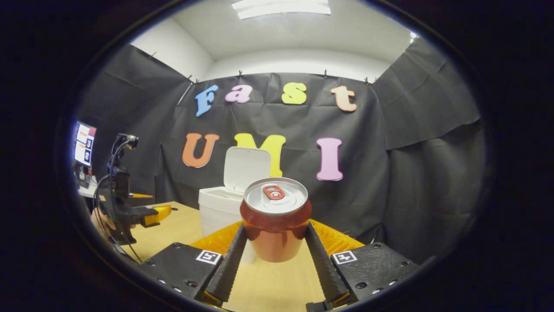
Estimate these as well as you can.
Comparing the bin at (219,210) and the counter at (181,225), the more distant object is the counter.
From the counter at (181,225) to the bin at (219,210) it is 452 mm.
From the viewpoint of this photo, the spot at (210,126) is 966 mm away.
